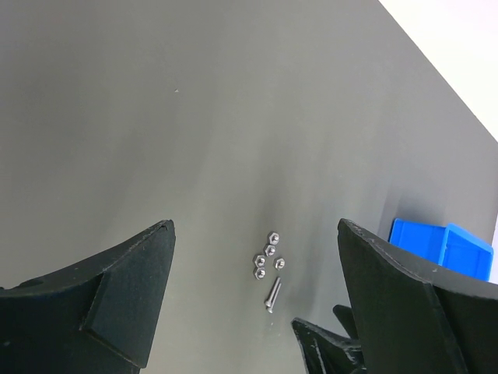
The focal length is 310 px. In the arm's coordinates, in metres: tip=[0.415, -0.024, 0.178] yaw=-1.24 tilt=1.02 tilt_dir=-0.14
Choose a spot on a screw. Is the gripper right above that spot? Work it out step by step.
Screw: pixel (274, 238)
Spot straight below the gripper: (156, 207)
Gap right in the image ≈ 0.139 m
Gap up in the image ≈ -0.042 m
Image right, in the arm's axes = (cos(yaw), sin(yaw)) = (cos(-1.24), sin(-1.24)) = (0.325, -0.946)
Image up, in the arm's axes = (-sin(yaw), cos(yaw)) = (0.946, 0.325)
Move = gap right × image right + gap up × image up = 0.139 × (0.325, -0.946) + (-0.042) × (0.946, 0.325) = (0.005, -0.145) m
Target = tip + move = (0.415, -0.024) + (0.005, -0.145) = (0.420, -0.169) m
Distance to move = √(0.005² + (-0.145)²) = 0.145 m
Lined up (within 0.02 m)? 0.145 ≥ 0.02, so no
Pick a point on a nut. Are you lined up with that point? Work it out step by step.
Nut: pixel (260, 272)
Spot straight below the gripper: (156, 207)
Gap right in the image ≈ 0.119 m
Gap up in the image ≈ -0.080 m
Image right, in the arm's axes = (cos(yaw), sin(yaw)) = (cos(-1.24), sin(-1.24)) = (0.325, -0.946)
Image up, in the arm's axes = (-sin(yaw), cos(yaw)) = (0.946, 0.325)
Move = gap right × image right + gap up × image up = 0.119 × (0.325, -0.946) + (-0.080) × (0.946, 0.325) = (-0.037, -0.139) m
Target = tip + move = (0.415, -0.024) + (-0.037, -0.139) = (0.378, -0.163) m
Distance to move = √((-0.037)² + (-0.139)²) = 0.144 m
Lined up (within 0.02 m)? 0.144 ≥ 0.02, so no
